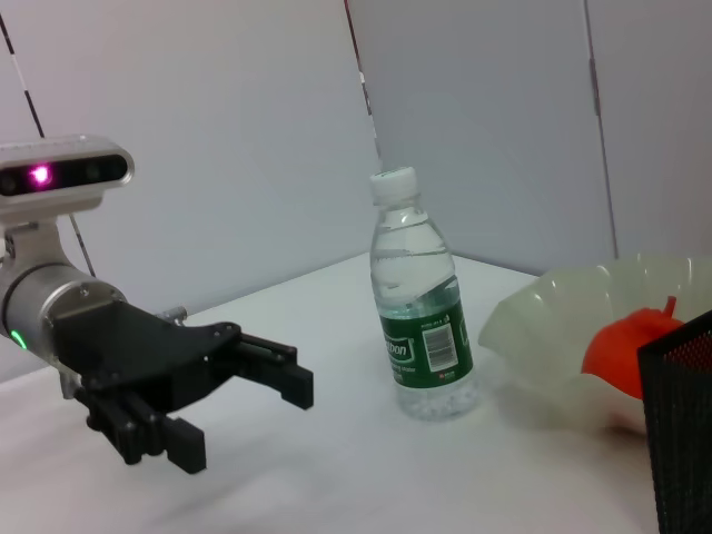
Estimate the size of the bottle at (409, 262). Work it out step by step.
Actual span: about 17.7 cm
Edge pixels: (389, 171), (444, 419)
Span in the image = sqrt((444 - 389)^2 + (419 - 171)^2) = 254 px
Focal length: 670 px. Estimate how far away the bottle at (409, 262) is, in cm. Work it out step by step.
Distance from the camera = focal length * actual span / span in the image = 670 * 17.7 / 254 = 46.7 cm
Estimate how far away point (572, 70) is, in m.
0.589
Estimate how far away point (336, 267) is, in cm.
92.0
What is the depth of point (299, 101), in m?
0.880
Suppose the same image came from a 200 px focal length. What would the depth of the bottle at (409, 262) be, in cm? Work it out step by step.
Distance from the camera = focal length * actual span / span in the image = 200 * 17.7 / 254 = 13.9 cm
